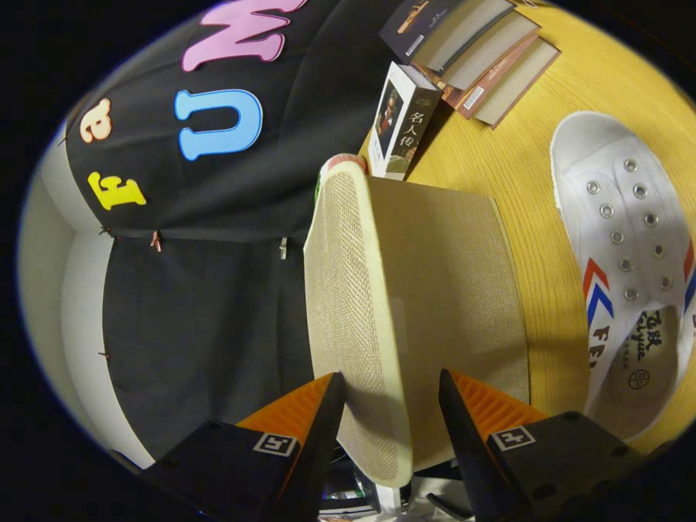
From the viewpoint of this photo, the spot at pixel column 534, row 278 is 0.194 m away.
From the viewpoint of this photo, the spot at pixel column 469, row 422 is 0.073 m away.
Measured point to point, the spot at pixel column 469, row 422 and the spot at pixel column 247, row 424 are 0.092 m apart.
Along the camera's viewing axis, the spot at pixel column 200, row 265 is 1.053 m out.
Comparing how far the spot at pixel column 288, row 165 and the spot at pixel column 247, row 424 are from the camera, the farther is the spot at pixel column 288, row 165.
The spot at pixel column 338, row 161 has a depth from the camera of 0.600 m.
